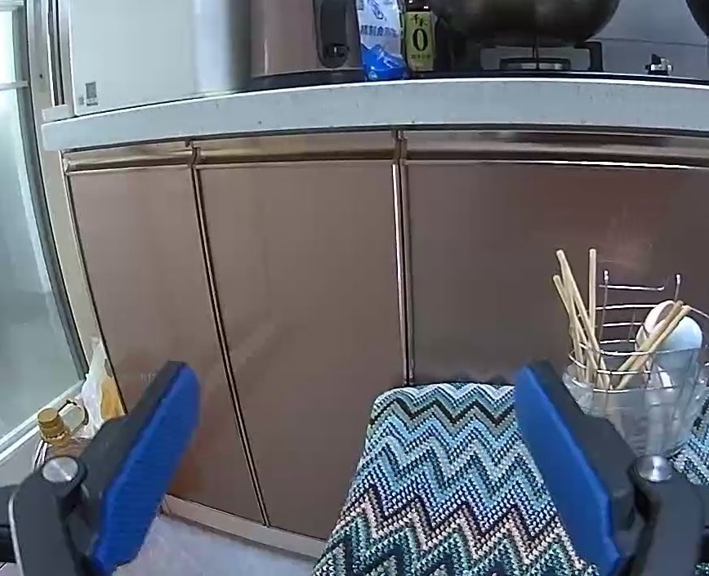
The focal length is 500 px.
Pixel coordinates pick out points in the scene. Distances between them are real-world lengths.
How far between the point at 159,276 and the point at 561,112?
0.56 m

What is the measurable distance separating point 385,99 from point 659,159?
28.6cm

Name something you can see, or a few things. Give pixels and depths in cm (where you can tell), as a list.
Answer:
- white counter (529, 91): 43.1 cm
- zigzag cloth (529, 564): 33.7 cm
- wire utensil holder (644, 385)

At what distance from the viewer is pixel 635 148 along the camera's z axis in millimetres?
422

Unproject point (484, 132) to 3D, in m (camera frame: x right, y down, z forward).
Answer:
(0.129, -0.151, 0.467)

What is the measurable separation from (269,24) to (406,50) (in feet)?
1.44

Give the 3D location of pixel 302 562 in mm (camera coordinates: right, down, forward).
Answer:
(-101, 542, 878)

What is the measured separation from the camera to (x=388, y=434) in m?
0.50

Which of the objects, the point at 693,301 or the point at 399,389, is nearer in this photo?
the point at 693,301

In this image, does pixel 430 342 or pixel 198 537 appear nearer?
pixel 430 342

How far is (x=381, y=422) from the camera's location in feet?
1.72

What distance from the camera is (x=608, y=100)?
0.41 m

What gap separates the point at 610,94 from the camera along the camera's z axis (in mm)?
405

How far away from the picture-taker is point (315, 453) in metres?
0.72

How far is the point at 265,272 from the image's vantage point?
0.62 meters

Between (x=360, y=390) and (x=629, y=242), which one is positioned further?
(x=360, y=390)

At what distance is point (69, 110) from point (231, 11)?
30.5 cm

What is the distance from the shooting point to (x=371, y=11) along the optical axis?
26.36 inches
